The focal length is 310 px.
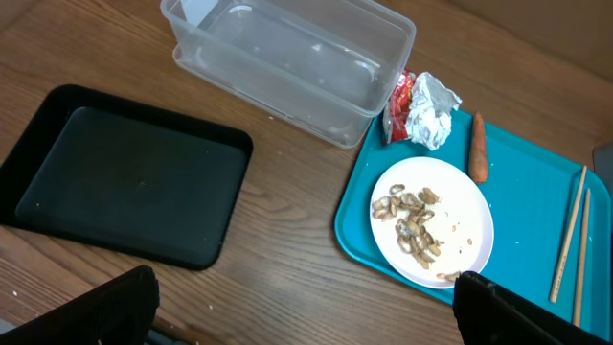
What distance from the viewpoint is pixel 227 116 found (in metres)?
0.46

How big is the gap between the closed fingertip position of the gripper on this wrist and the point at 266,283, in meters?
0.32

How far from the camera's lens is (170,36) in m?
0.49

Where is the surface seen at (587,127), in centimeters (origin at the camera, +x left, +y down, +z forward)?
(-52.4, -8.5, 57.5)

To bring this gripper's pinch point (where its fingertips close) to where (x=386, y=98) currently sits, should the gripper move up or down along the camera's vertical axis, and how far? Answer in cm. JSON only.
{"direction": "up", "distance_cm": 13.3}

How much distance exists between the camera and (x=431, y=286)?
1.339 feet

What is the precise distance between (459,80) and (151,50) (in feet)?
1.72

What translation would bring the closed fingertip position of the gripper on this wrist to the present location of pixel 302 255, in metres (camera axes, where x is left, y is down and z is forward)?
(0.006, 0.074, 0.316)

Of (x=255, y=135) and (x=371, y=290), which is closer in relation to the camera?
(x=371, y=290)

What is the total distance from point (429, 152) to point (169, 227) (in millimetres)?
398

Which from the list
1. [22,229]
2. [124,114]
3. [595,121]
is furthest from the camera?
[595,121]

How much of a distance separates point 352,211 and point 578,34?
56.5 centimetres

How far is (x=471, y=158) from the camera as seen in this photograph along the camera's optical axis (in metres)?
0.49

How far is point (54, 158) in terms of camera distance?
0.40 meters

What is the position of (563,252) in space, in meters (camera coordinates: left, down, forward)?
(-0.390, 0.120, 0.468)

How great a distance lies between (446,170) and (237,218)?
1.032 ft

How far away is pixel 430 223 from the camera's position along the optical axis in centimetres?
43.8

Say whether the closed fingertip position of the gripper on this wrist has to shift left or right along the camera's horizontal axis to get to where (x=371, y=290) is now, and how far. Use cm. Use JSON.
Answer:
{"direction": "right", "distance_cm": 8.5}

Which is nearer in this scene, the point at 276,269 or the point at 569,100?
the point at 276,269

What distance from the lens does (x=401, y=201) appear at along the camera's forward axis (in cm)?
44.8

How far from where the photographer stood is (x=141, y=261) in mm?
377

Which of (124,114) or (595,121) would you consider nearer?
(124,114)

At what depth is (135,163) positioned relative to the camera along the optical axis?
41.5cm

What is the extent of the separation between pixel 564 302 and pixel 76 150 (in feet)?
2.34

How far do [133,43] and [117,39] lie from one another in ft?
0.08

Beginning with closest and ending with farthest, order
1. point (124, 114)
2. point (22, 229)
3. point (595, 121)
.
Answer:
point (22, 229)
point (124, 114)
point (595, 121)

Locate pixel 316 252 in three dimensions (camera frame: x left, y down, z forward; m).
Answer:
(-0.012, 0.105, 0.415)
